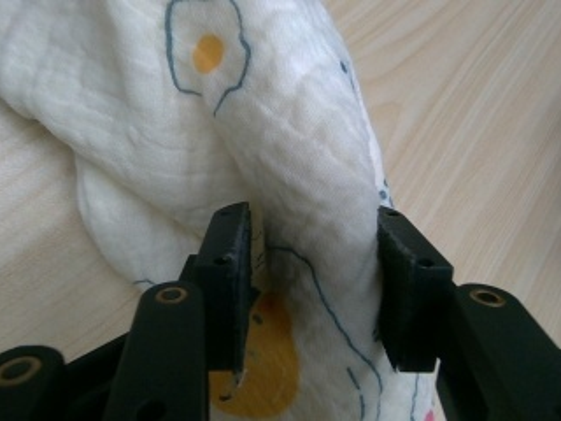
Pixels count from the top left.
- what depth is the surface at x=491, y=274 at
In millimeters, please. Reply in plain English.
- The z-distance from the camera to the surface at x=491, y=274 is 203 mm.
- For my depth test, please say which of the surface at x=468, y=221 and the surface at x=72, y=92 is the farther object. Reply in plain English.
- Between the surface at x=468, y=221 and the surface at x=72, y=92, the more distant from the lens is the surface at x=468, y=221.
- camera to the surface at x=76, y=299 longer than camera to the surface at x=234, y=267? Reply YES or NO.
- YES
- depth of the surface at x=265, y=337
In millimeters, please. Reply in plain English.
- By my estimate, the surface at x=265, y=337 is 81 mm from the camera.
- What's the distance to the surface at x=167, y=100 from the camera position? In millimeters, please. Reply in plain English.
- Measured from the camera, the surface at x=167, y=100 is 95 mm away.
